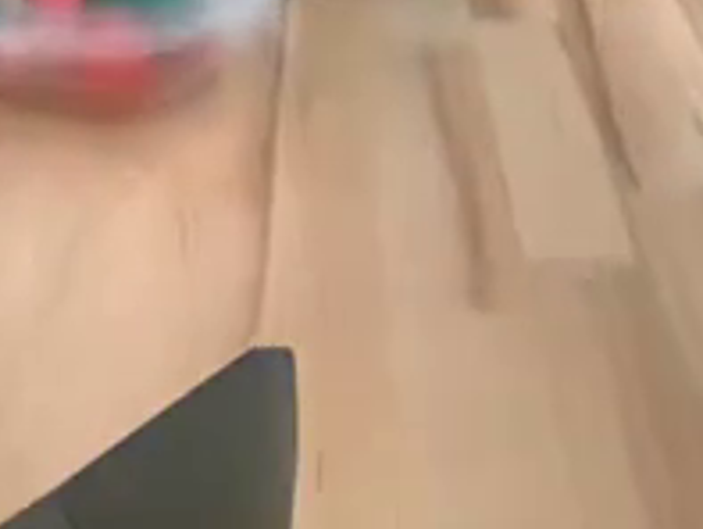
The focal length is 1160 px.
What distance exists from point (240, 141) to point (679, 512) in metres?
0.247

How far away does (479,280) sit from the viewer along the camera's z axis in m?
0.413

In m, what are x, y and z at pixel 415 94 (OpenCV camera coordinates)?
(0.030, -0.078, 0.523)

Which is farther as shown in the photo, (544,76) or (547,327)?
(544,76)

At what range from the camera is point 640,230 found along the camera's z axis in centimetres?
43.8

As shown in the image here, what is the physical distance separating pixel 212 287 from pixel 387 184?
9.4 centimetres

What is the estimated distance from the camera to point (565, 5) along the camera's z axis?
23.85 inches

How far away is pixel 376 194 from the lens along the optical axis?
457mm

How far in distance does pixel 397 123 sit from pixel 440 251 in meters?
0.095

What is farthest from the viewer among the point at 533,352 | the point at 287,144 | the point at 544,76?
the point at 544,76

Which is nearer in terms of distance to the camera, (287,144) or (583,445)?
(583,445)

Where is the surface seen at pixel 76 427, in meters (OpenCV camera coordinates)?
(-0.081, 0.048, 0.354)

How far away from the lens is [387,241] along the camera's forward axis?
433 mm

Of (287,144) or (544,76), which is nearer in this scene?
(287,144)

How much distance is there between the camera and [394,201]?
0.453 m

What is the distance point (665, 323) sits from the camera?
1.294 feet

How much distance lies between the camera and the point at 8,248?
0.427 metres

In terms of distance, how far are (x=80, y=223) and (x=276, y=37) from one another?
0.174 m

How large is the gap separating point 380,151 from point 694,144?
136 mm

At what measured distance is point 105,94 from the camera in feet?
1.632

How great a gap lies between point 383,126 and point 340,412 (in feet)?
0.576

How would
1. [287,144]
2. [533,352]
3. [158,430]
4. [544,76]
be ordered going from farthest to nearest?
1. [544,76]
2. [287,144]
3. [533,352]
4. [158,430]

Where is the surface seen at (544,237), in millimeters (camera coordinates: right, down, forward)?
(73, -10, 435)
